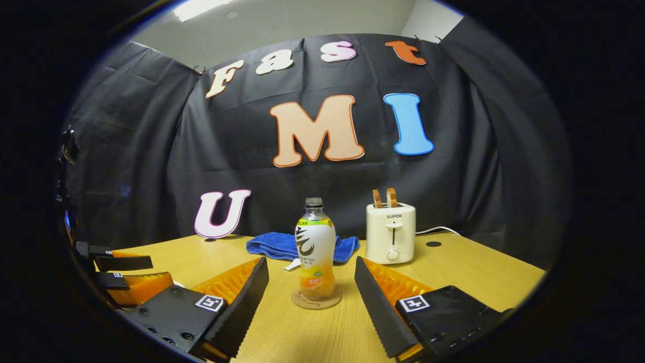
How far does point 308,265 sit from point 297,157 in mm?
548

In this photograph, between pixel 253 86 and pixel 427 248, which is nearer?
pixel 427 248

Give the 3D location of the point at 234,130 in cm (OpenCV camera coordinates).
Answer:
(-48.5, -32.6, 84.0)

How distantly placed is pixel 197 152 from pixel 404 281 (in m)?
1.192

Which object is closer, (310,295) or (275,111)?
(310,295)

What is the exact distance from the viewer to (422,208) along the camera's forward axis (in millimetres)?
644

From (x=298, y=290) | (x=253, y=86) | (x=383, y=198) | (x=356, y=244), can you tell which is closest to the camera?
(x=298, y=290)

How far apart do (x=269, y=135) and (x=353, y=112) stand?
0.401 metres

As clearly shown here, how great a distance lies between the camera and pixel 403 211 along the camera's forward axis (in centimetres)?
41.5

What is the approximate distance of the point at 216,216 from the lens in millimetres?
832

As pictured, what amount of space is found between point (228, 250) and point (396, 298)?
64.7 cm

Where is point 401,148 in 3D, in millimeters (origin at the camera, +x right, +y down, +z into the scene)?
(328, -155, 661)

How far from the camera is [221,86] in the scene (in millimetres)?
870

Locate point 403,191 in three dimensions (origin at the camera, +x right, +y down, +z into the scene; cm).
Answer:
(33.6, 4.4, 66.5)

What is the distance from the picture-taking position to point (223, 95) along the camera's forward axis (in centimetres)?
86.5

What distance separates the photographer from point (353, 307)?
9.57 inches

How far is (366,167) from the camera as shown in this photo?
693mm

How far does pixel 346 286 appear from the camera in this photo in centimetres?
32.9

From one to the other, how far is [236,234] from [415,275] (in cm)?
88.5

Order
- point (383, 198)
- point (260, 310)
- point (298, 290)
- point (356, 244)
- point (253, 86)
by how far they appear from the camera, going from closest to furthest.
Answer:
1. point (260, 310)
2. point (298, 290)
3. point (356, 244)
4. point (383, 198)
5. point (253, 86)

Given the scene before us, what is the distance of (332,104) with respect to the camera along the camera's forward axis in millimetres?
693

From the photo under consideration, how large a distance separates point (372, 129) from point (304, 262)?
2.067ft

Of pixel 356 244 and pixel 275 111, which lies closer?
pixel 356 244
